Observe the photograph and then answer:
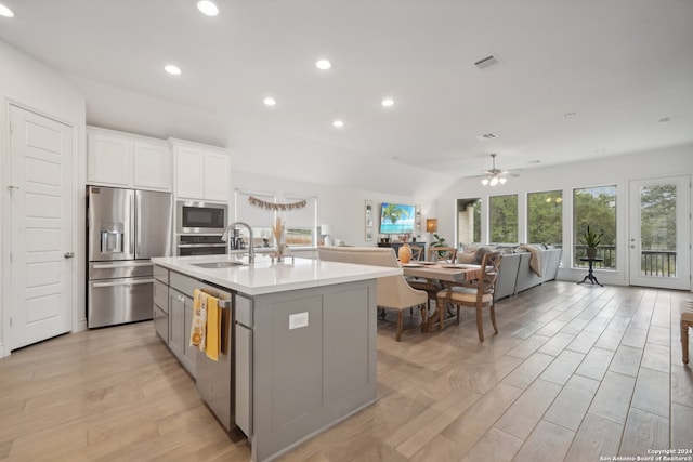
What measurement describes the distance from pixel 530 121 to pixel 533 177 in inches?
158

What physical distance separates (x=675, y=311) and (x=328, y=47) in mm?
5972

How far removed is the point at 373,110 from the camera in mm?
4242

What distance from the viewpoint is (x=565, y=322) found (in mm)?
3975

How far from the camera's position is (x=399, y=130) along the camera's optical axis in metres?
5.08

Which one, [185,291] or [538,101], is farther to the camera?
[538,101]

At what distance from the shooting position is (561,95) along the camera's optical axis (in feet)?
12.3

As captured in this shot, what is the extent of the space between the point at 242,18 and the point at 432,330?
3604 millimetres

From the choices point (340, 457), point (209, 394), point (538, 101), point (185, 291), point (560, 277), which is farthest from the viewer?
point (560, 277)

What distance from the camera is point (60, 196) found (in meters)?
3.40

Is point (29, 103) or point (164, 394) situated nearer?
point (164, 394)

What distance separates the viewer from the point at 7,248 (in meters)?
2.88

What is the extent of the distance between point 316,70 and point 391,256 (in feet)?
6.76

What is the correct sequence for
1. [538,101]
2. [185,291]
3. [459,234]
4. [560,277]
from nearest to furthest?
[185,291] → [538,101] → [560,277] → [459,234]

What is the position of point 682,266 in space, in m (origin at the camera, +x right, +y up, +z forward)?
(6.65, -0.71, 6.13)

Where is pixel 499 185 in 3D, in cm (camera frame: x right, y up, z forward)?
(424, 126, 858)

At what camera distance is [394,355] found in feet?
9.69

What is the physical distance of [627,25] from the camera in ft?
8.01

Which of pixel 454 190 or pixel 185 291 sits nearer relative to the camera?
pixel 185 291

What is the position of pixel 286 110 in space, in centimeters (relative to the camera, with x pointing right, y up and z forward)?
(-83, 165, 427)

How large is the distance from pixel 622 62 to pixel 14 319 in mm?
6334

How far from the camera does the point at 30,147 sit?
310 cm

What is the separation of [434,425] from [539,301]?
4.29 m
